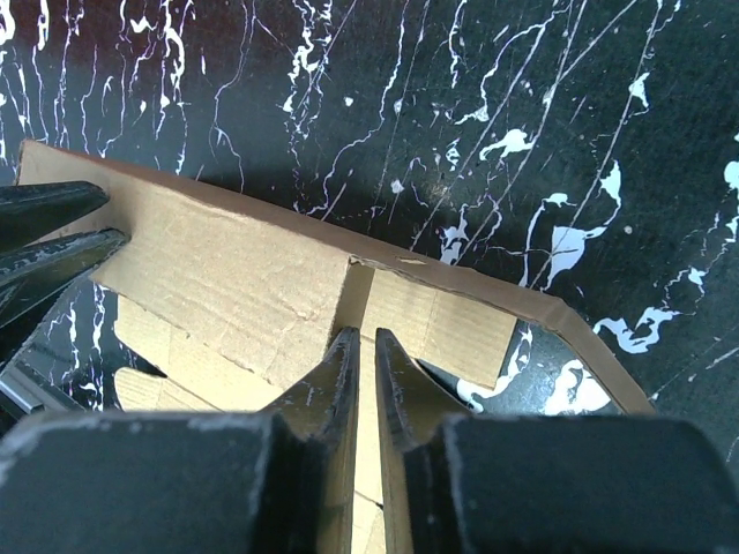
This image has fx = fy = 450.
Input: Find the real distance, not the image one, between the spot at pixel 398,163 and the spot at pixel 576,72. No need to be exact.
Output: 8 centimeters.
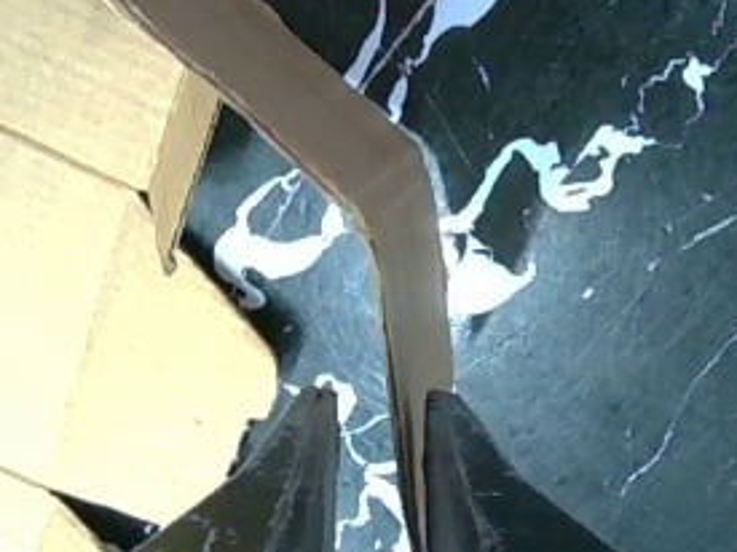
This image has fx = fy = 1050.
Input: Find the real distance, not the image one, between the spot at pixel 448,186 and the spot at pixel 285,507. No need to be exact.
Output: 12 centimeters.
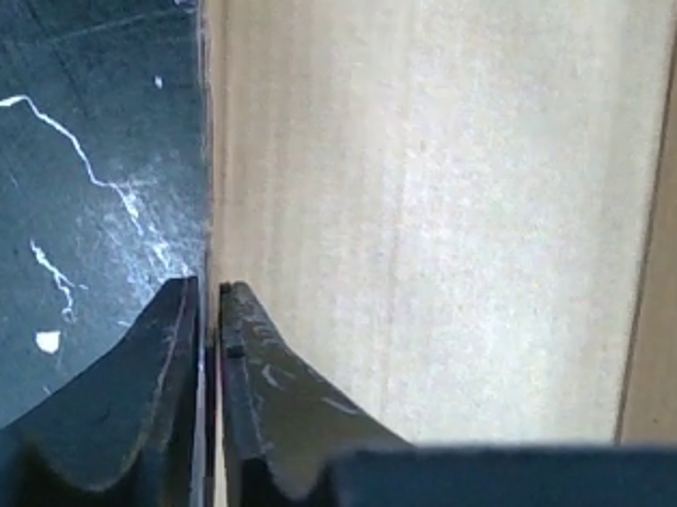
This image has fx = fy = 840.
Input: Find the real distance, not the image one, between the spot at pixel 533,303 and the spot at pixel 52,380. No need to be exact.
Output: 11 centimeters.
